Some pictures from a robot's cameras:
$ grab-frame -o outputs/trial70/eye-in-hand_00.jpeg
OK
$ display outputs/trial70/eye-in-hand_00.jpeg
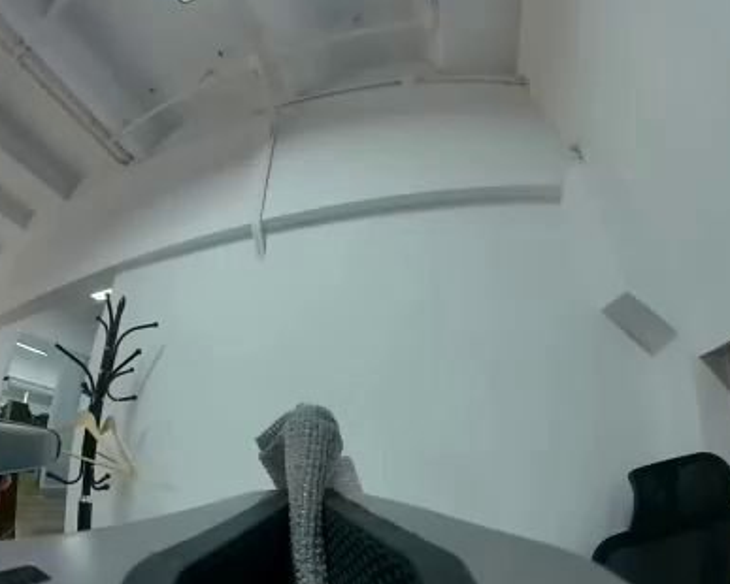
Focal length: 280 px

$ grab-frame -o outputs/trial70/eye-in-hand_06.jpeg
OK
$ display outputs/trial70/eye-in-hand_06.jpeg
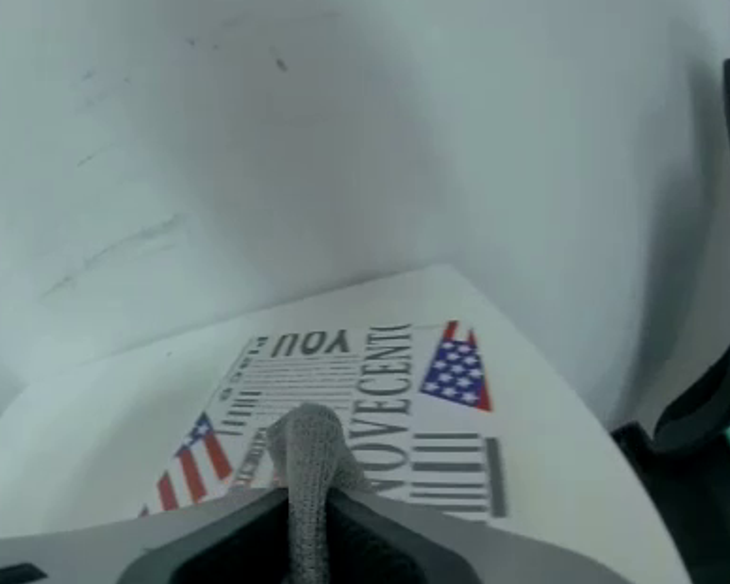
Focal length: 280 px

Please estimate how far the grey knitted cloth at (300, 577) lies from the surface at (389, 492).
Approximately 0.047 meters
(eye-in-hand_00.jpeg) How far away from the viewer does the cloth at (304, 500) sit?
Approximately 0.082 meters
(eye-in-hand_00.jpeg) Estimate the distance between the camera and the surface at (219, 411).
Approximately 0.852 meters
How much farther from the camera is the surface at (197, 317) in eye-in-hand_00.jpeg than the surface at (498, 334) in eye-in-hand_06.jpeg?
0.855 meters
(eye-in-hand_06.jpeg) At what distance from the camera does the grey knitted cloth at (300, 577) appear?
Approximately 0.063 meters
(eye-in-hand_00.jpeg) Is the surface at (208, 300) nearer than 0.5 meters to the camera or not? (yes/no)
No
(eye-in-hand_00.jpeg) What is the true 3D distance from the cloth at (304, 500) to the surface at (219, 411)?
Approximately 0.972 meters
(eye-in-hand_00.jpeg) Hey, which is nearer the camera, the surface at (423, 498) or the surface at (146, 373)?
The surface at (423, 498)
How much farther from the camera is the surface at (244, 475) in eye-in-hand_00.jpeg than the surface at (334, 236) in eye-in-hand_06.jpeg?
0.396 meters
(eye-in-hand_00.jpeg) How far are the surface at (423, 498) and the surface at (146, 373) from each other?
Approximately 1.197 meters
